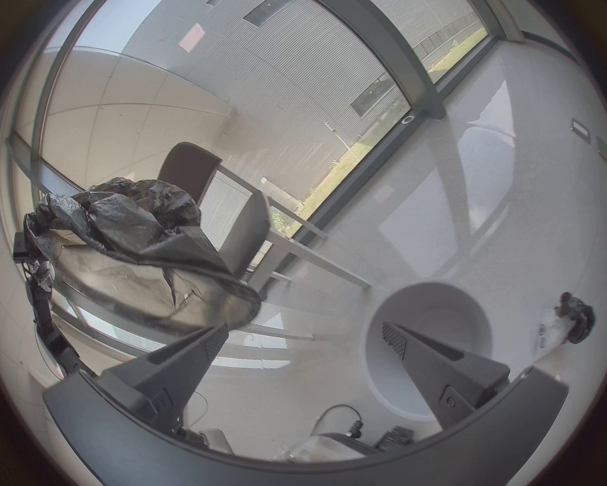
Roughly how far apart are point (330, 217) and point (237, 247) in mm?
579

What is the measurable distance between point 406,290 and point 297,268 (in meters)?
0.72

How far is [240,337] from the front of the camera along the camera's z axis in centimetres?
110.8

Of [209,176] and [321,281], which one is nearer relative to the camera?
[209,176]

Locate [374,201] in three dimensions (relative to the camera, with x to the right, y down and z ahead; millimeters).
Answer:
(321, -188, 685)

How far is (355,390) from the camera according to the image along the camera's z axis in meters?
0.40

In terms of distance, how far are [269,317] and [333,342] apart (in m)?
0.50

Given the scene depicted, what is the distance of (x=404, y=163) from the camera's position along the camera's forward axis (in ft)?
2.04

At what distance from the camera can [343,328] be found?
552 mm

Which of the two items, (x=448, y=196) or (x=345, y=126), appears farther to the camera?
(x=345, y=126)

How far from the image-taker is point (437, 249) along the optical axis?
0.41m

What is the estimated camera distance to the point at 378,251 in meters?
0.58

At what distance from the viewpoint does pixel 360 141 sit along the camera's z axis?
2.429 feet

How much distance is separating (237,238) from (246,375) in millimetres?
992

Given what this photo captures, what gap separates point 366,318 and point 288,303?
46.3 centimetres

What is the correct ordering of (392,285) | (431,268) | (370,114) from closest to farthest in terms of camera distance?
1. (431,268)
2. (392,285)
3. (370,114)

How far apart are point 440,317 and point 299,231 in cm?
77.6

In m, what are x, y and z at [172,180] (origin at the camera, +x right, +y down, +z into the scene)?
(-0.482, -0.231, 0.476)

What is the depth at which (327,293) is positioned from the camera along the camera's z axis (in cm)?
68.8

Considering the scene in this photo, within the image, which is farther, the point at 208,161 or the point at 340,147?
the point at 340,147

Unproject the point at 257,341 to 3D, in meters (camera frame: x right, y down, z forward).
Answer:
(-0.289, 0.623, 0.919)

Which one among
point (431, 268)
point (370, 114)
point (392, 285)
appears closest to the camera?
point (431, 268)

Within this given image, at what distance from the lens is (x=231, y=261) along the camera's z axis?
15.25 inches
